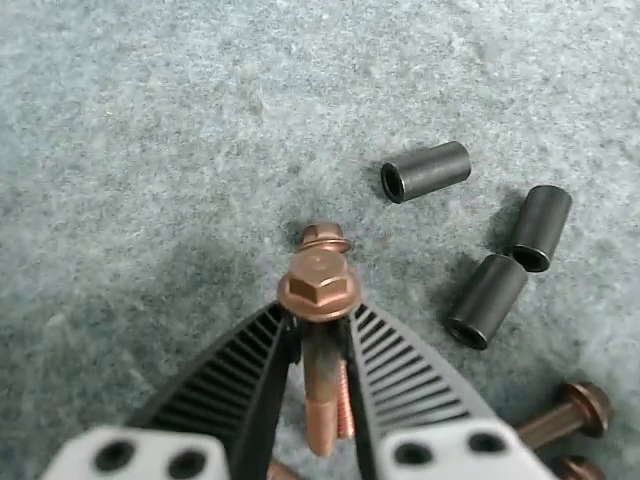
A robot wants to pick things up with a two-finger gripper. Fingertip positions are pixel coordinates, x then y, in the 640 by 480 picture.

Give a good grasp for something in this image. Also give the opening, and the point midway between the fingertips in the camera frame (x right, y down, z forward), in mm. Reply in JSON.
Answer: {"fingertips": [[489, 205], [576, 254]], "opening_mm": 40, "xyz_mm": [88, -5, 186]}

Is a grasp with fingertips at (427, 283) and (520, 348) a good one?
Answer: Yes

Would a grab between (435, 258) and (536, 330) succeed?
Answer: Yes

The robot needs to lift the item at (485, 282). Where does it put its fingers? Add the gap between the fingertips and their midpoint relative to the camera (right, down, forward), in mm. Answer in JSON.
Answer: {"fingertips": [[436, 270], [526, 334]], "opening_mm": 40, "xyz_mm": [60, 23, 170]}

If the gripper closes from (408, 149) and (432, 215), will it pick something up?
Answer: Yes

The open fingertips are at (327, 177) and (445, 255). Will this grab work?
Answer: No

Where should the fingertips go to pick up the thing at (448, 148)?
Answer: [[404, 140], [444, 221]]

